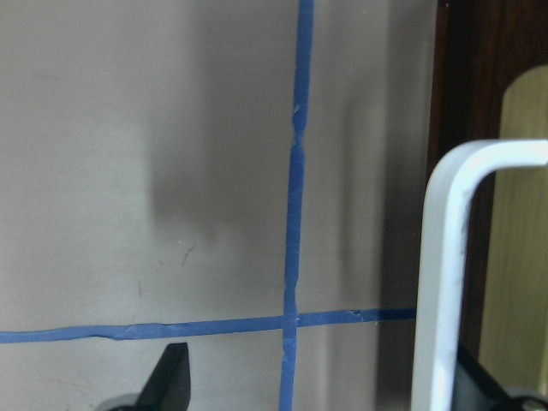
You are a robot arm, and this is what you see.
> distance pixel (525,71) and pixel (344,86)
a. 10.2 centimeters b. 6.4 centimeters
a. 10.2 centimeters
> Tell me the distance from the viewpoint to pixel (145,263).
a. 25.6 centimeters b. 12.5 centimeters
a. 25.6 centimeters
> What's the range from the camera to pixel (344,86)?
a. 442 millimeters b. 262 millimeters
b. 262 millimeters
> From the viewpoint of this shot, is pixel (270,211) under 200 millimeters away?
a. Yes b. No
b. No
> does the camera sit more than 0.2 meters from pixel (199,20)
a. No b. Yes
b. Yes
